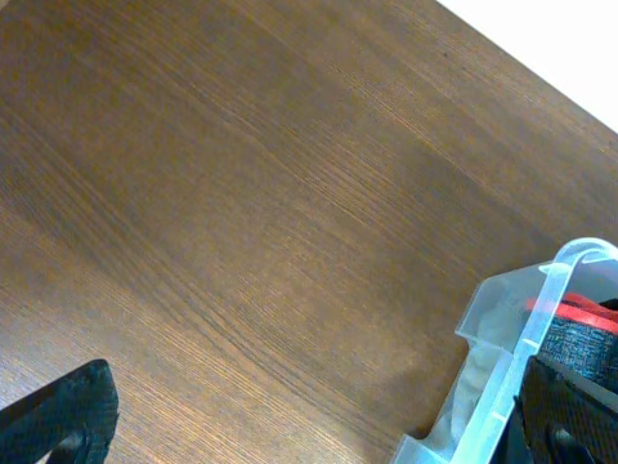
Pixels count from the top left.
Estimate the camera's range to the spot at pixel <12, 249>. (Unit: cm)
Estimated at 36.4 centimetres.
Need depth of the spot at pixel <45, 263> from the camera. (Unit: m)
Approximately 0.365 metres.
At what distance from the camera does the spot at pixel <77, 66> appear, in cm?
Around 39.3 centimetres.
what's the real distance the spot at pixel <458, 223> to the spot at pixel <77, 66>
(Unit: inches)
It comes to 15.4 inches.
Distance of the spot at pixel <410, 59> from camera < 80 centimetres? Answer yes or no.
yes
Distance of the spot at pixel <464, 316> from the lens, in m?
0.397 metres, roughly.
